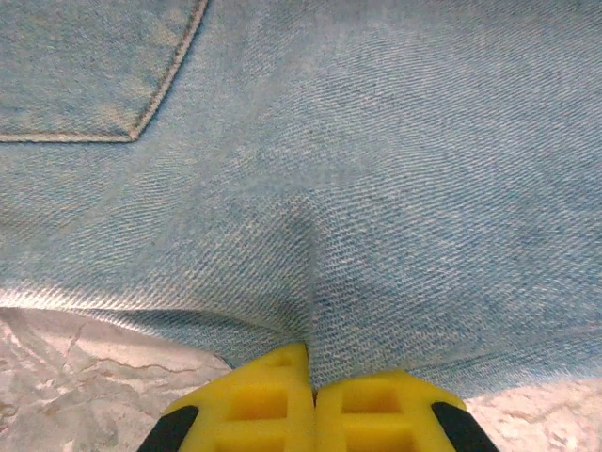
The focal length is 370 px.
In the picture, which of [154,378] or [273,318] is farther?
[154,378]

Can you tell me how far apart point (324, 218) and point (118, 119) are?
92 millimetres

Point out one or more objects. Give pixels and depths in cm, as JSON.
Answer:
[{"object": "trousers", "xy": [376, 188], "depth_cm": 8.9}]

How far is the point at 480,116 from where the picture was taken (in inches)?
4.35

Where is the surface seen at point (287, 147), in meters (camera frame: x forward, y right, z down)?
(0.103, -0.005, -0.022)

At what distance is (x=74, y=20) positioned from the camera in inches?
5.21

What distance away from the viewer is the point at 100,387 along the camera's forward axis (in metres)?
0.15

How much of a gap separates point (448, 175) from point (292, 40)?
0.07m

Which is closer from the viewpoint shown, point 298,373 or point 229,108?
point 298,373

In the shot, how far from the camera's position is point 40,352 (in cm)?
14.6

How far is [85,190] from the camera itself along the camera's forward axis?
120mm

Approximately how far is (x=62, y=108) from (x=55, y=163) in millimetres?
22

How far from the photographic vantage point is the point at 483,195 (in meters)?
0.10

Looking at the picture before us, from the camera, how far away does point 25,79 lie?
0.435ft

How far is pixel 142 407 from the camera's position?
0.15 m

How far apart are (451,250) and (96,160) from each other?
0.12 metres

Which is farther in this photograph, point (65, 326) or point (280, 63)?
point (65, 326)

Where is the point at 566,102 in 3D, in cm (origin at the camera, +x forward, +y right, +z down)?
(11.3, 8.1, -3.9)
